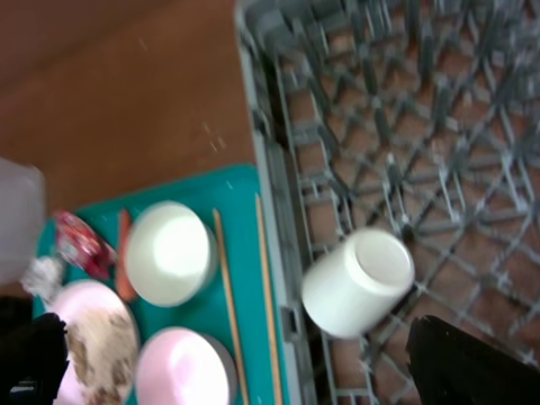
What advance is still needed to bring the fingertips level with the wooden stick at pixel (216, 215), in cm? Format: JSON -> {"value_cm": 33.7}
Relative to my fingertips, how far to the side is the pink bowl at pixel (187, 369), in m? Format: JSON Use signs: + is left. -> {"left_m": 0.061}
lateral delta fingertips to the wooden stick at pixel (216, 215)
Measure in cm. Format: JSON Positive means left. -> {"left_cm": 2.8}
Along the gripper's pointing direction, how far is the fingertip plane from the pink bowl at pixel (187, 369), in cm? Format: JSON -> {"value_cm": 23.5}
